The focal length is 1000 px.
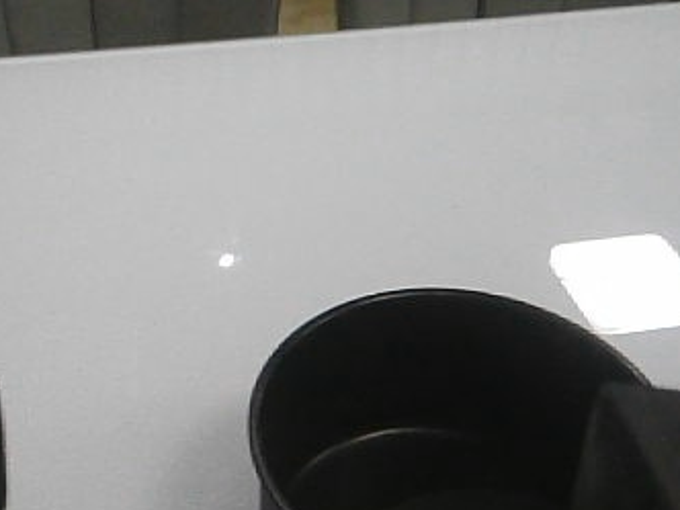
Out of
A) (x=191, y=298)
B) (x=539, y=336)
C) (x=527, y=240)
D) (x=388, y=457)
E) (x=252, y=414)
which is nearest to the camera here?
(x=252, y=414)

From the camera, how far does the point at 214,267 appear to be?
62.0 cm

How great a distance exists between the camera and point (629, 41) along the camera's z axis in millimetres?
907

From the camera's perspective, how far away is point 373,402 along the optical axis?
0.495 meters

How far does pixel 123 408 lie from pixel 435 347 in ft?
0.546

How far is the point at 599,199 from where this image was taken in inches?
27.62

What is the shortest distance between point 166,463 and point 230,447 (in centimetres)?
3.2

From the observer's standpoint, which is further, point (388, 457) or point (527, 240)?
point (527, 240)

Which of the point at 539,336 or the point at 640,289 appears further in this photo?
the point at 640,289

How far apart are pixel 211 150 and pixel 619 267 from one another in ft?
0.967

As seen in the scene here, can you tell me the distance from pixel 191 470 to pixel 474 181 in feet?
1.049

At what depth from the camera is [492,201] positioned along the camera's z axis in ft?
2.274

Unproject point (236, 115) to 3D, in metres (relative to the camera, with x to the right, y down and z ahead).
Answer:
(-0.080, -0.108, 0.772)

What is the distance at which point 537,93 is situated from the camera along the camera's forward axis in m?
0.824

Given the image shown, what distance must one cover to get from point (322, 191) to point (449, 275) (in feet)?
0.391

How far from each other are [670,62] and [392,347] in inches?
20.57

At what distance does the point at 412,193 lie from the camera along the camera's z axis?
698 mm

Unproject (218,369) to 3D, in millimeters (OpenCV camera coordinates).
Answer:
(-66, 62, 546)

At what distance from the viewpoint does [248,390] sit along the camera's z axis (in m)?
0.534

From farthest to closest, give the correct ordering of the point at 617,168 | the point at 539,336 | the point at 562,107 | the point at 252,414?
the point at 562,107
the point at 617,168
the point at 539,336
the point at 252,414

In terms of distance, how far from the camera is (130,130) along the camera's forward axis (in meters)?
0.748

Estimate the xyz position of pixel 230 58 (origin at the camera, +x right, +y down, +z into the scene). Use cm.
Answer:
(-9.4, -16.9, 85.2)
